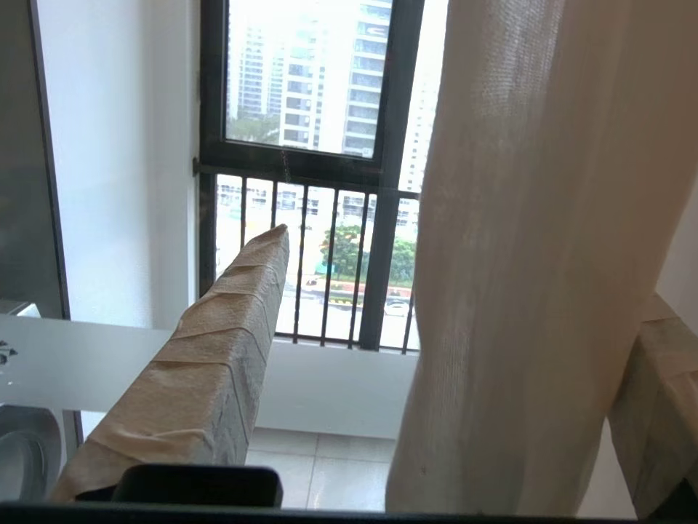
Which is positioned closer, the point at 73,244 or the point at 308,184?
the point at 73,244

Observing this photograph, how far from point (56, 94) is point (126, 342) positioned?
1.10 m

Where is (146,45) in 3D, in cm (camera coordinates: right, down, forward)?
(-64.0, -68.9, 155.7)

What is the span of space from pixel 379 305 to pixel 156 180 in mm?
969

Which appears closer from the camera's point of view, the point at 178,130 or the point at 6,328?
the point at 6,328

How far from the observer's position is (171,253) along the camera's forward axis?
1.86m

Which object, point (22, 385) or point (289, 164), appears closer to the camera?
point (22, 385)

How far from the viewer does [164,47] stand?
161.8cm

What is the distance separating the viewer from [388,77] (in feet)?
5.66

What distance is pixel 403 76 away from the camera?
1.72 meters

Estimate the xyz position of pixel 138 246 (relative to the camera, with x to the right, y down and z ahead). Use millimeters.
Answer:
(-721, -52, 1689)

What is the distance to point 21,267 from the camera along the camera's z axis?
125.7 centimetres

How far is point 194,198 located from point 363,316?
0.82 m

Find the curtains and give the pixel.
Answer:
(534,255)

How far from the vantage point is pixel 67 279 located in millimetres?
1319

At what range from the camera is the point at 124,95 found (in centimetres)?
146.7

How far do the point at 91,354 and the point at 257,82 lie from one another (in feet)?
5.22

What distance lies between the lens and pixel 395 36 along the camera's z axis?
1.68m
